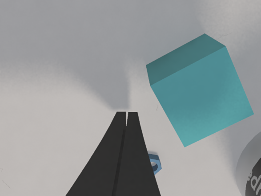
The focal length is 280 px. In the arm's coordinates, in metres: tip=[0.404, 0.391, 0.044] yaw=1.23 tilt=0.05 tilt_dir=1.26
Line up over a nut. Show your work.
Nut: at (158, 162)
Going straight down, the gripper lands at: (127, 109)
Offset right in the image ≈ 0.016 m
Offset up in the image ≈ -0.028 m
Image right, in the arm's axes = (cos(yaw), sin(yaw)) = (cos(1.23), sin(1.23)) = (0.334, 0.942)
Image up, in the arm's axes = (-sin(yaw), cos(yaw)) = (-0.942, 0.334)
Move = offset right × image right + offset up × image up = 0.016 × (0.334, 0.942) + (-0.028) × (-0.942, 0.334) = (0.032, 0.006) m
Goal = tip + move = (0.404, 0.391) + (0.032, 0.006) = (0.436, 0.397) m
Distance to move = √(0.032² + 0.006²) = 0.033 m
Lined up before the move (within 0.02 m)? 0.033 ≥ 0.02, so no
